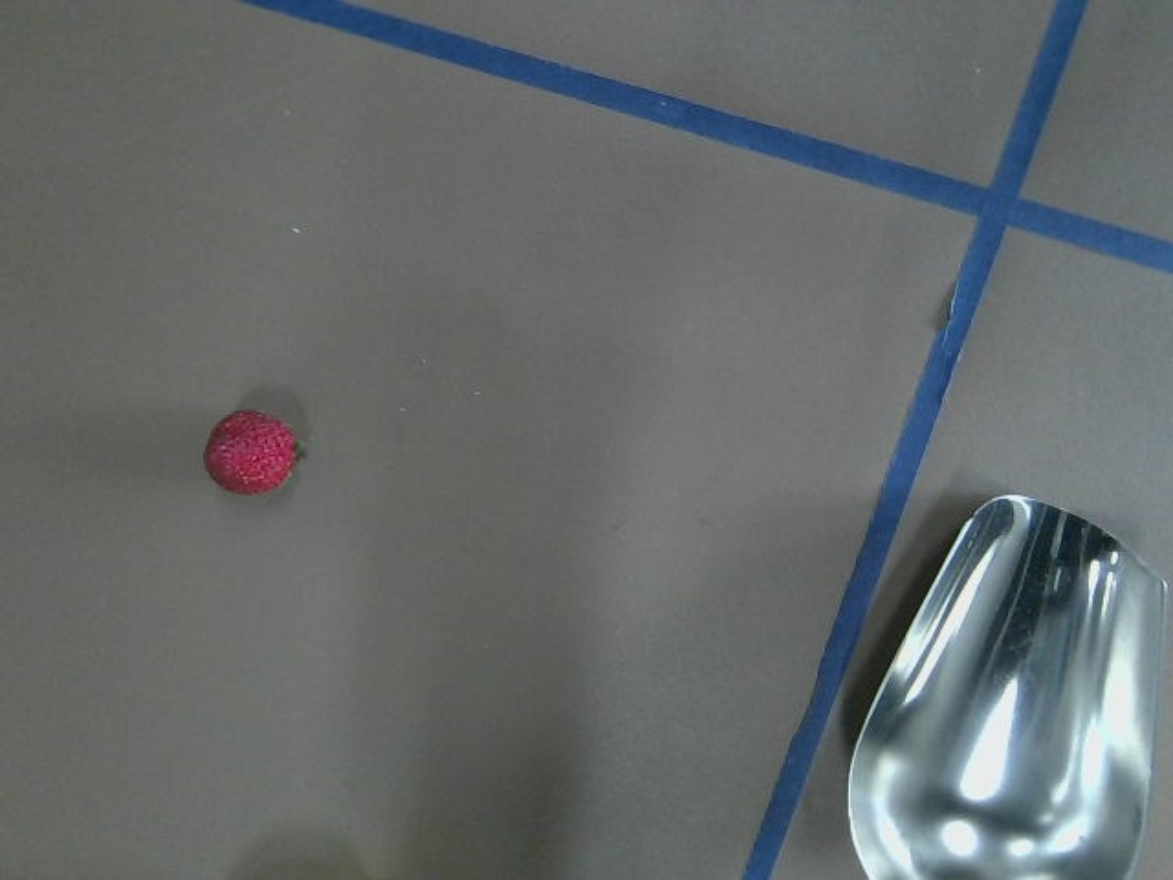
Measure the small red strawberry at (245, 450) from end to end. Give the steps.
Physical size ≈ 3.0 cm
Edges: (211, 434), (288, 472)
Size in the image = √((288 - 211)² + (472 - 434)²) = 86 px
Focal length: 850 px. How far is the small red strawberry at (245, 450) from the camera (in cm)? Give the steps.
Depth = focal length · physical size / size in the image = 850 · 3.0 / 86 = 29.7 cm
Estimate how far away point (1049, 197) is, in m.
0.293
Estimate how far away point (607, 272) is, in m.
0.308
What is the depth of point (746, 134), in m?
0.299
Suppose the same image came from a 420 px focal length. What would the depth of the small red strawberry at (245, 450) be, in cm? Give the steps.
Depth = focal length · physical size / size in the image = 420 · 3.0 / 86 = 14.7 cm
